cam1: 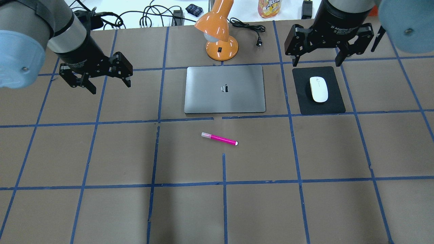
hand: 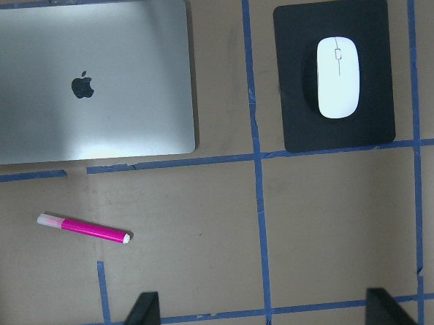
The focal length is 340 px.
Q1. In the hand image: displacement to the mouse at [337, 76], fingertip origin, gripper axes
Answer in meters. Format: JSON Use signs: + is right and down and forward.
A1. {"right_m": 0.128, "down_m": -0.158, "forward_m": 0.328}

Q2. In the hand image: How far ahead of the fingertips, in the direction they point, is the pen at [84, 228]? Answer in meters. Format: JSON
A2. {"value_m": 0.329}

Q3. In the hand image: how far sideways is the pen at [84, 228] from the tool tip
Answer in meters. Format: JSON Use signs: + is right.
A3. {"right_m": -0.232}

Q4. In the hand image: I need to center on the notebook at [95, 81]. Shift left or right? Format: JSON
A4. {"value": "left"}

